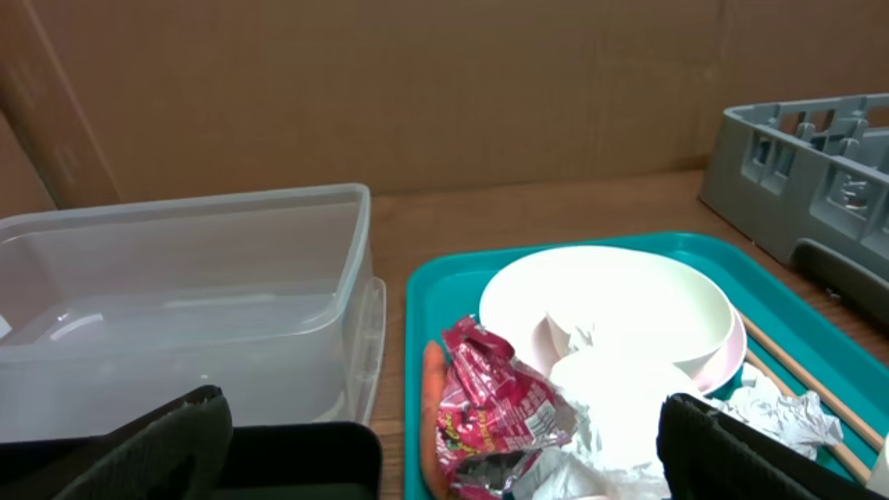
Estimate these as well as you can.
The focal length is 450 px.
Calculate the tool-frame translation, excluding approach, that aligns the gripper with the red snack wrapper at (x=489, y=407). 2.6 cm to the right / 12.7 cm down.
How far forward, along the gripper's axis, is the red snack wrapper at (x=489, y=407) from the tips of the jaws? 12.7 cm.
